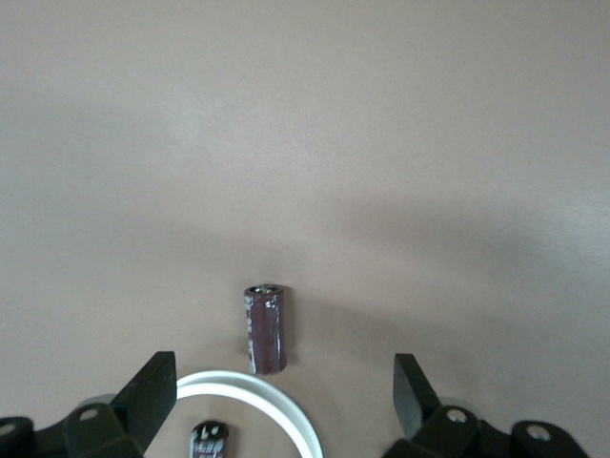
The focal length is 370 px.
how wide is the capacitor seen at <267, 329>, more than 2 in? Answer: No.
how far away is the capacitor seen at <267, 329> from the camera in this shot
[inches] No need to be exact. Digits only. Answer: 10
